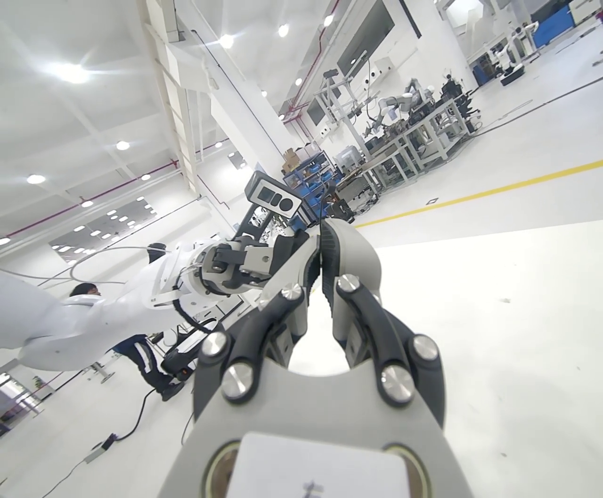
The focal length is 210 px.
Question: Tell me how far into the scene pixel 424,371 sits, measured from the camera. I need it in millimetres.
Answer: 62

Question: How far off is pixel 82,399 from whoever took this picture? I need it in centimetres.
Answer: 378.6

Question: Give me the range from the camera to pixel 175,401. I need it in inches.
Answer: 84.0

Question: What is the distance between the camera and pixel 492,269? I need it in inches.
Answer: 14.3

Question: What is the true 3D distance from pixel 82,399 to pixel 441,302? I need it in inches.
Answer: 250.7

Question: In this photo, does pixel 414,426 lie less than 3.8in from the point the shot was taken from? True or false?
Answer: True.

